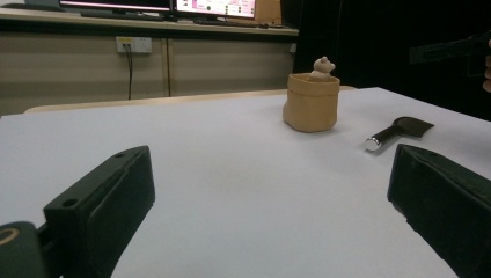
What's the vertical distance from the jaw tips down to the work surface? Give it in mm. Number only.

101

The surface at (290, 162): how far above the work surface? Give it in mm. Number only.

0

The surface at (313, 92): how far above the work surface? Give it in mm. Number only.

62

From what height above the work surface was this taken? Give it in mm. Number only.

159

